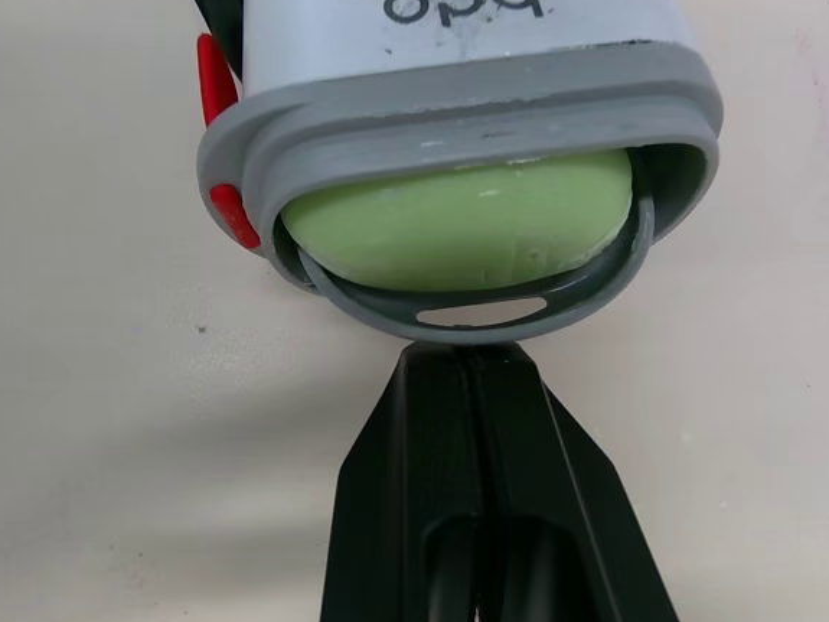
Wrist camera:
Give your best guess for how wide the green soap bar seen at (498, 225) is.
1.6 centimeters.

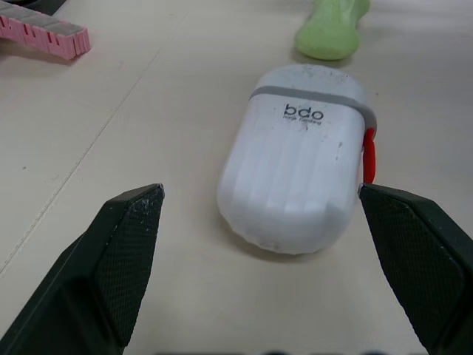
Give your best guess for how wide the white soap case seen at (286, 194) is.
6.0 centimeters.

